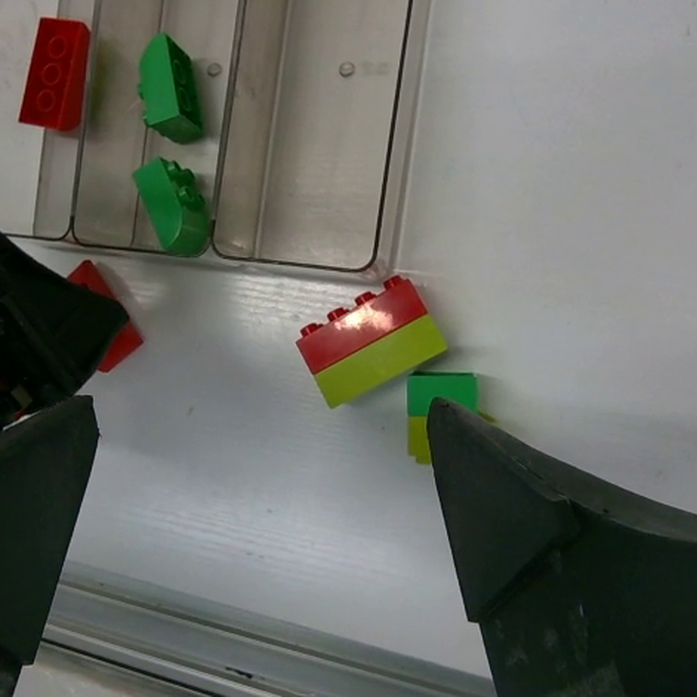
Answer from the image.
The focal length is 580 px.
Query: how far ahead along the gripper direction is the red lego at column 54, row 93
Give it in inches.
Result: 9.7in.
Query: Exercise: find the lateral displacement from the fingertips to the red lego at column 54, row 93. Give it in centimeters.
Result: Left by 13.0cm.
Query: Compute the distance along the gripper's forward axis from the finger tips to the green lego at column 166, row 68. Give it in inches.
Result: 8.9in.
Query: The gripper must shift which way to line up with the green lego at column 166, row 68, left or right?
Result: Left.
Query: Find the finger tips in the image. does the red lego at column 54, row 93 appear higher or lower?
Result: Higher.
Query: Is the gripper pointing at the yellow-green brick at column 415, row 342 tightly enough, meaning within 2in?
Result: Nope.
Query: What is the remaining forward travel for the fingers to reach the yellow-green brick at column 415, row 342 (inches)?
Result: 3.7in.
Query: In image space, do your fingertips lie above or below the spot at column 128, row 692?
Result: Above.
